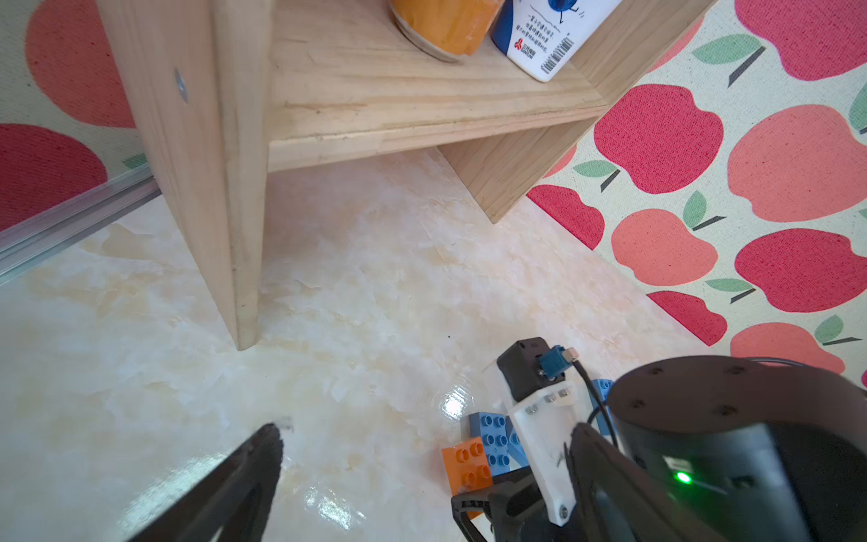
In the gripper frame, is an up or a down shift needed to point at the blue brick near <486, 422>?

down

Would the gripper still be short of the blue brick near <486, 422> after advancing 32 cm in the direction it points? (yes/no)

no

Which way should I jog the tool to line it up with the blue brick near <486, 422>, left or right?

right

